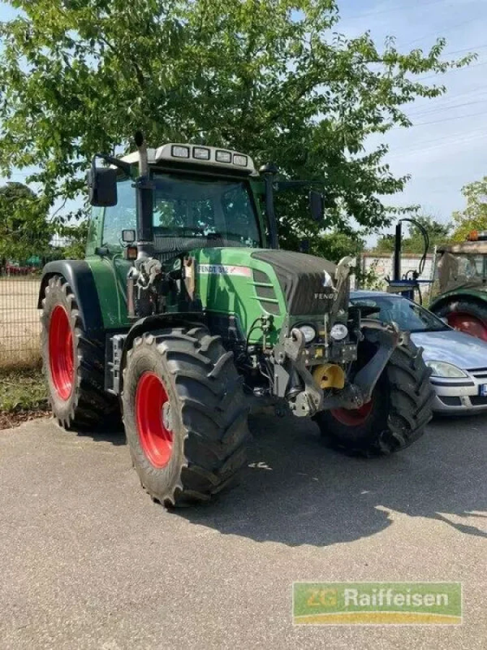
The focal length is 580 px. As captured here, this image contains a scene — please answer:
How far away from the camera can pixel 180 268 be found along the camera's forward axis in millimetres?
4785

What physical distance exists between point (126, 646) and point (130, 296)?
280 centimetres

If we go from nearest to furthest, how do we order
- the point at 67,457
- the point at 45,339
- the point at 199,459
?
1. the point at 199,459
2. the point at 67,457
3. the point at 45,339

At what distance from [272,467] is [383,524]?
123 centimetres

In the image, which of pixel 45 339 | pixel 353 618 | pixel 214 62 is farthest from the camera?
pixel 214 62

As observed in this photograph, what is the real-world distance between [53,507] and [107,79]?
501cm

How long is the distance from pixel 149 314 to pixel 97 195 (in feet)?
3.25

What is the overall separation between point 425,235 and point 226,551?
23.5 ft

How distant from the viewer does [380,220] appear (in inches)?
368

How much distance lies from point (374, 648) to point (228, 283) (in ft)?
8.60

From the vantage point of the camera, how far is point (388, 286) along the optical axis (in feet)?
30.1

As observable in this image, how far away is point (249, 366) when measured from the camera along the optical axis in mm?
4340

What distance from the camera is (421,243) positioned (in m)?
35.9

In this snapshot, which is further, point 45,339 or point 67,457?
point 45,339

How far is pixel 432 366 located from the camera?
6215 millimetres

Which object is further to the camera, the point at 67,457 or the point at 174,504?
the point at 67,457

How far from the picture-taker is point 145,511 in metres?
3.94

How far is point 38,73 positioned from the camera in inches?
265

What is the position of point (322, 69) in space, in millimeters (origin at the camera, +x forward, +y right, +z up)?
(8594, 1164, 3759)

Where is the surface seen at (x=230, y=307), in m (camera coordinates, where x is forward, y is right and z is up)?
(4.42, -0.10, 0.14)

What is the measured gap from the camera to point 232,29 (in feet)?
27.3

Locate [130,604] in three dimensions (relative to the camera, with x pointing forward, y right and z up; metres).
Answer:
(2.87, -0.56, -1.37)

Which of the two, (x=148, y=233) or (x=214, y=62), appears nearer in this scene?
(x=148, y=233)
